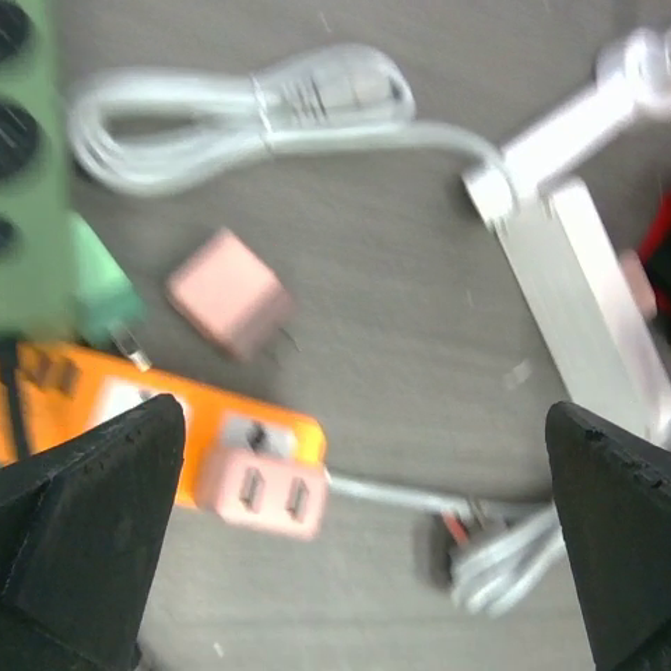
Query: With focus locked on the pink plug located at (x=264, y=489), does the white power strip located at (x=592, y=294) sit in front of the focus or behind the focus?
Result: behind the focus
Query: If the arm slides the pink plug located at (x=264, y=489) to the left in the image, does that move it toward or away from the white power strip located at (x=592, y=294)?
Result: away from
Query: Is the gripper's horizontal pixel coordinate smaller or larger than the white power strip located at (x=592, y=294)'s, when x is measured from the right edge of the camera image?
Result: larger
